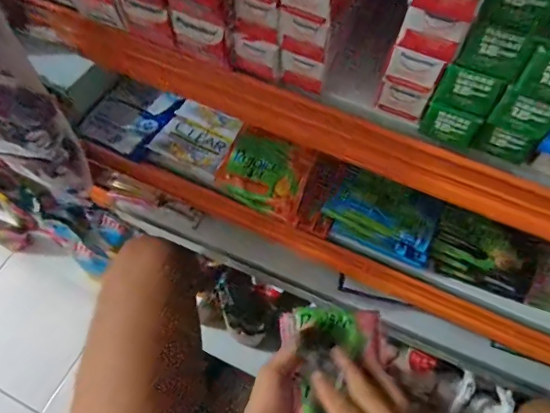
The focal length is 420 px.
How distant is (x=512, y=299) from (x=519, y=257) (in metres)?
0.050

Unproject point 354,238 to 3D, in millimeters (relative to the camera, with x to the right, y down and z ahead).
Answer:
(83, 34, 443)

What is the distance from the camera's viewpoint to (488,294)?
0.435 meters

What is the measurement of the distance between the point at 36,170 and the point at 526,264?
1.692 feet

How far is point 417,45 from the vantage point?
0.764 ft

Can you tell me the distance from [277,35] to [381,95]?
7.7 cm

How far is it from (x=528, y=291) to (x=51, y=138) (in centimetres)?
49.0

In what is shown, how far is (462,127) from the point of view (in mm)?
256

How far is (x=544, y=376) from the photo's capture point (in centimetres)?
53.2

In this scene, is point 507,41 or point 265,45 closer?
point 507,41

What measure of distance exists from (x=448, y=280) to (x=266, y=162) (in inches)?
8.95

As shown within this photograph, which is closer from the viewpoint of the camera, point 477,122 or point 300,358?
point 477,122

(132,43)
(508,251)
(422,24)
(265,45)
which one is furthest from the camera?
(132,43)

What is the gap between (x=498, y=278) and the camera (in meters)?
0.420

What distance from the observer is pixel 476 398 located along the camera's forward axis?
67.8cm

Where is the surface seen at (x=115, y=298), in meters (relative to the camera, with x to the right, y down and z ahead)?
(-0.171, 0.098, 0.451)

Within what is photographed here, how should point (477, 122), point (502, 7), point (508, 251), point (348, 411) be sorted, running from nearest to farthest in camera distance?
point (502, 7) → point (477, 122) → point (348, 411) → point (508, 251)

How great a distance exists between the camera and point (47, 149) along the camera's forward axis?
0.401 metres

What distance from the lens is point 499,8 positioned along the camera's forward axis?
20.0cm

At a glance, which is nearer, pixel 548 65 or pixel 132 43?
pixel 548 65

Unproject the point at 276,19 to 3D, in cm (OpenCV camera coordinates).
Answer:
(0.1, -11.3, 25.5)

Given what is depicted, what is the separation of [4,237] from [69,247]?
6.97 inches

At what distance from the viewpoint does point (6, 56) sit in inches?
12.32
